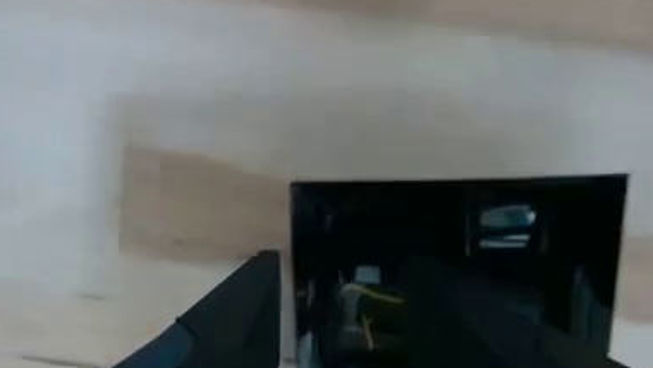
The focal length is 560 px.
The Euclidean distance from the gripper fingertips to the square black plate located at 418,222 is 1.9 centimeters.
